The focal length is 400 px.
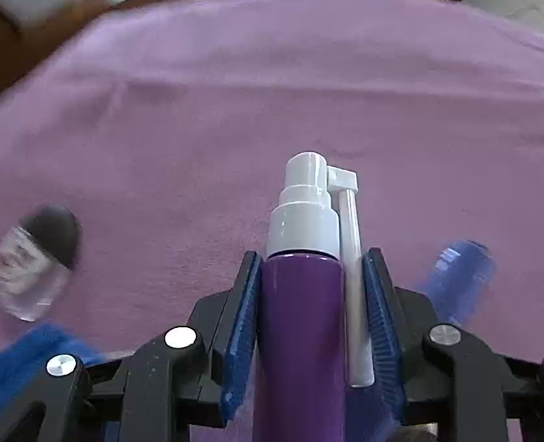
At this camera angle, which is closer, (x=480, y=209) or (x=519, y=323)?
(x=519, y=323)

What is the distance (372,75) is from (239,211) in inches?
3.75

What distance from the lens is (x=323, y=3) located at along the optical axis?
215 millimetres

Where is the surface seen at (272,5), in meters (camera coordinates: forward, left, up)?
(0.221, 0.002, 0.131)

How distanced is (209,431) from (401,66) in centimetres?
18.6

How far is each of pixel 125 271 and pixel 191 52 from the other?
0.130 m

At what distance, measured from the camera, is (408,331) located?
0.074 metres

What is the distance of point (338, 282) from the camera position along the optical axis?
3.83 inches

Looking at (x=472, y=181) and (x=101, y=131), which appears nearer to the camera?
(x=472, y=181)

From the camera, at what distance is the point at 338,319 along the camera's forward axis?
94 millimetres

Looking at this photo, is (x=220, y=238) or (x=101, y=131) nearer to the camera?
(x=220, y=238)

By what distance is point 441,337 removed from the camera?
0.227 ft

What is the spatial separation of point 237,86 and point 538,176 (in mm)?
152

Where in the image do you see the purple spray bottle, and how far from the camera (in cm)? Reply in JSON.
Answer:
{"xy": [300, 354], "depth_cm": 8.8}

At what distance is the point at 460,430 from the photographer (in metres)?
0.049

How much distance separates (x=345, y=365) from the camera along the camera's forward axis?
0.094 metres

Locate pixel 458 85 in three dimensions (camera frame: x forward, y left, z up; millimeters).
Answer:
(174, -92, 65)

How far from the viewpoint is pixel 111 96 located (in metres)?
0.206
